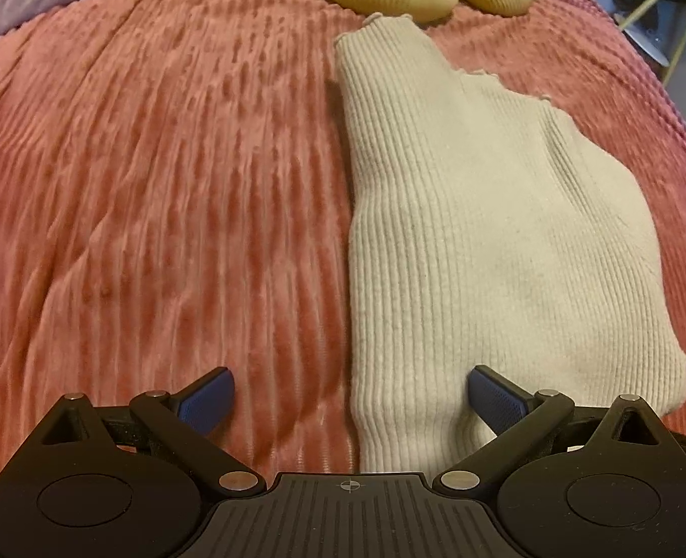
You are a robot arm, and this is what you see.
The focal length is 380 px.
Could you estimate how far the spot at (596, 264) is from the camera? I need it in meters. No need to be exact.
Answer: Maybe 0.17 meters.
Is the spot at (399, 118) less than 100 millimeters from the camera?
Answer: no
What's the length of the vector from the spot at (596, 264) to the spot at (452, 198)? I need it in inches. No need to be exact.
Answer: Looks like 4 inches.
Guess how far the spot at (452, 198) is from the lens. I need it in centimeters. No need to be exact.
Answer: Somewhere near 17 centimeters.
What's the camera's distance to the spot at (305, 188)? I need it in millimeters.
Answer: About 211 millimeters.
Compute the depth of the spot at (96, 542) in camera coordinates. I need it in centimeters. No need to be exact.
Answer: 4 centimeters from the camera.
